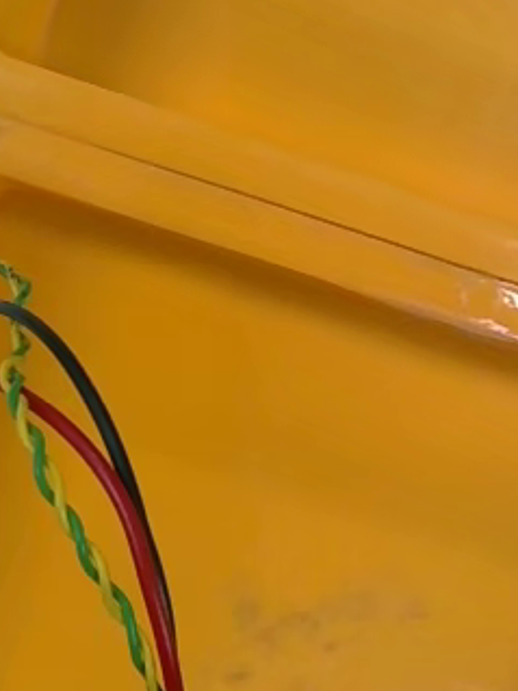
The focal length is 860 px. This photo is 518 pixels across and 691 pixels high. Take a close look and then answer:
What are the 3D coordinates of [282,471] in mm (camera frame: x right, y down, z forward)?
(9, 47, 321)

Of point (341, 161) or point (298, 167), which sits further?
point (341, 161)

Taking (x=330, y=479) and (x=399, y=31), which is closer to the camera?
(x=399, y=31)

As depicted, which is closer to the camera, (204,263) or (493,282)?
(493,282)

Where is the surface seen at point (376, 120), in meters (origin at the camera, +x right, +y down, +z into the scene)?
(0.039, -0.076, 0.302)

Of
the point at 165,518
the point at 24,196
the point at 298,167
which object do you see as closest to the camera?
the point at 298,167

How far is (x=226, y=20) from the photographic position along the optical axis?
29.2cm

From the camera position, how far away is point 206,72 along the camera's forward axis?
29.4 centimetres

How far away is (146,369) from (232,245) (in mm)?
85

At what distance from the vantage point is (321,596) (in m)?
0.33

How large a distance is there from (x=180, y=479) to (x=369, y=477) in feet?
0.23

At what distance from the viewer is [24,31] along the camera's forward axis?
10.45 inches

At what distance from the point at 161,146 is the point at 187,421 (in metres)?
0.11

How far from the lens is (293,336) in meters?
0.31

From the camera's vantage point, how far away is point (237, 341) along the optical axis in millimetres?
311

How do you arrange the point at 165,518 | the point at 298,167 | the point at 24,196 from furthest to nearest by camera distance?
the point at 165,518, the point at 24,196, the point at 298,167

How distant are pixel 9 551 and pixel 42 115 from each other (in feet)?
0.55

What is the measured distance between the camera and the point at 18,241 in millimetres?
298

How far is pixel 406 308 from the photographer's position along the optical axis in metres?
0.25

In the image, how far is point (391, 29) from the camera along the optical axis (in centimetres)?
29.7

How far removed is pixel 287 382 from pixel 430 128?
0.10m

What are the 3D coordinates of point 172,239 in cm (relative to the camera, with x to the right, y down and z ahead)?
(-3.1, -3.7, 30.3)

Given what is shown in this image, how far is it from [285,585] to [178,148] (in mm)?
177
